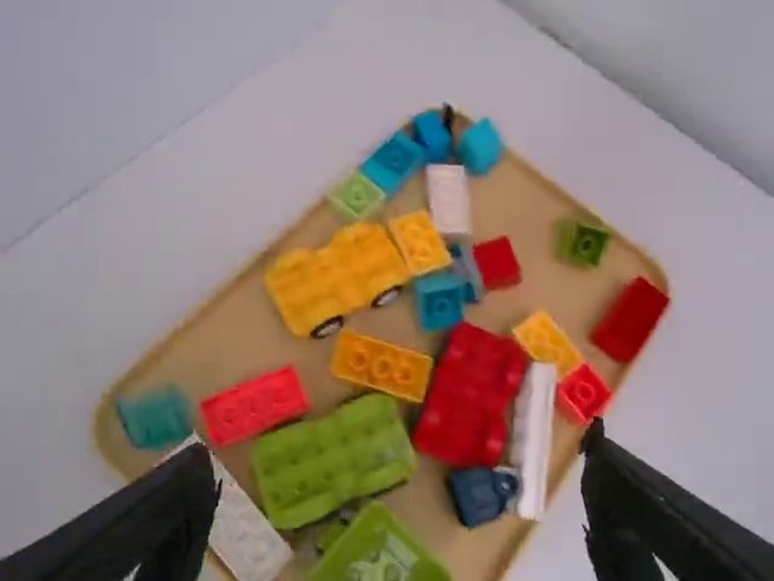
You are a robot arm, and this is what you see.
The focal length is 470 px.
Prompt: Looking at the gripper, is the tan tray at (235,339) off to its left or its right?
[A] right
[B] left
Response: B

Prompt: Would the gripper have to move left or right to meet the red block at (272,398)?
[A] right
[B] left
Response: B

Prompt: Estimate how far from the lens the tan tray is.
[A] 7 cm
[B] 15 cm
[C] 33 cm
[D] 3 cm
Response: C

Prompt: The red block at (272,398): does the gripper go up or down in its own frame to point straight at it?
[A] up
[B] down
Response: B

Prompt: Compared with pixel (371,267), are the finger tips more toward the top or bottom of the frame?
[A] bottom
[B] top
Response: A

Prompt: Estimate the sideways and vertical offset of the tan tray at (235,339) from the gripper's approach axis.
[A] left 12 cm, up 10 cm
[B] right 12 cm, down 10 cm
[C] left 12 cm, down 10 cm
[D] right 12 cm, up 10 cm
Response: C

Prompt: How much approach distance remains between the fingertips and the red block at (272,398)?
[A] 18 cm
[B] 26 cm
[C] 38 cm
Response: A

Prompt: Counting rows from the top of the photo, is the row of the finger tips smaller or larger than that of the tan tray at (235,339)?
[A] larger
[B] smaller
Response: A

